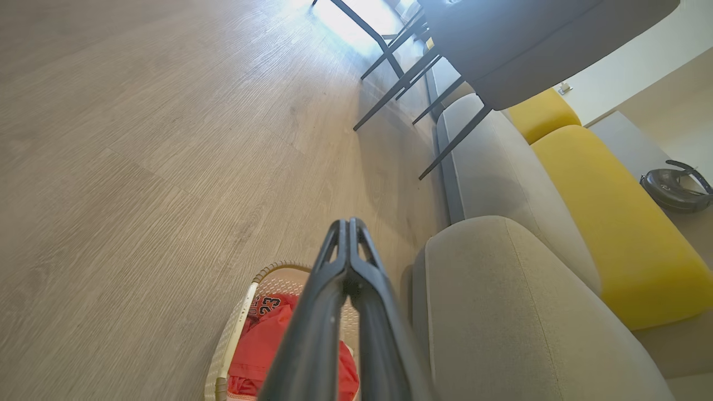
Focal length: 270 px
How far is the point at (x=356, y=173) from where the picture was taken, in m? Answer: 0.958 meters
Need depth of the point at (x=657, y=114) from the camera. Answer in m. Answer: 1.884 meters
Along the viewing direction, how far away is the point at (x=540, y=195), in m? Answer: 1.016 meters
